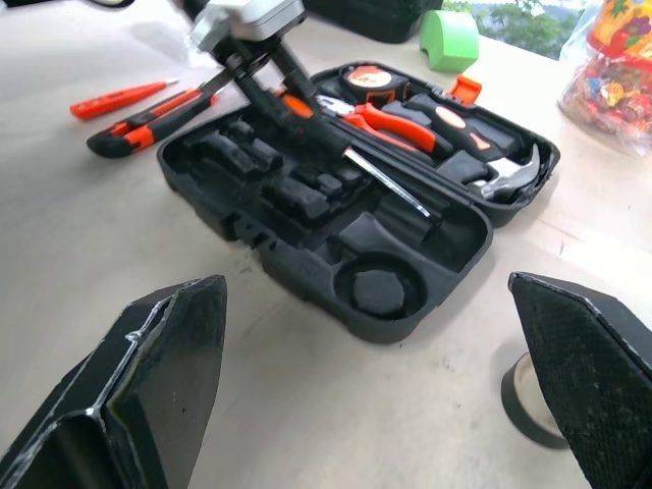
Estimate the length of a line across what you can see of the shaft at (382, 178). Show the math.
Physical size ≈ 8.7 cm
Edge pixels: (345, 150), (428, 213)
Apparent size = √((428 − 345)² + (213 − 150)²) = 104 px
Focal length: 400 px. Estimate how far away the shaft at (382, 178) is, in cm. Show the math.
Depth = focal length × physical size ÷ apparent size = 400 × 8.7 ÷ 104 = 33.5 cm
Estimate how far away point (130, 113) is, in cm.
39.7
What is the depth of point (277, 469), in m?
0.206
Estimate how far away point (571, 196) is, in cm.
36.5
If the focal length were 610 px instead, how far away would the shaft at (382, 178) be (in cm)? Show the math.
Depth = focal length × physical size ÷ apparent size = 610 × 8.7 ÷ 104 = 51.0 cm
